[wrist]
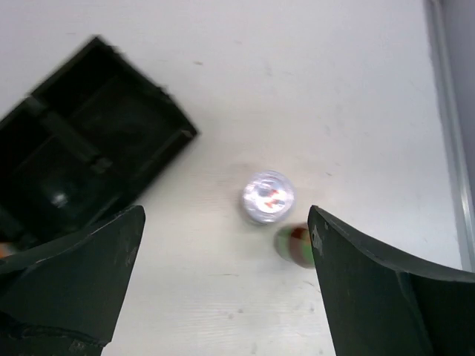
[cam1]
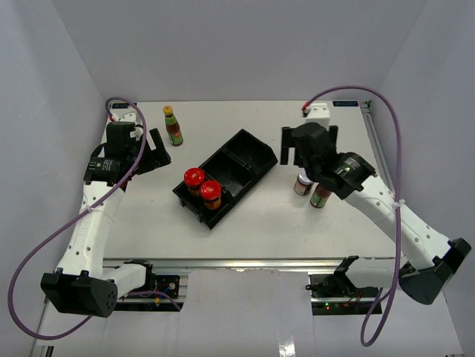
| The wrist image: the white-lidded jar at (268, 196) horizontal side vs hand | Right |
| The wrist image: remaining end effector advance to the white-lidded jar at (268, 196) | 11.6cm |
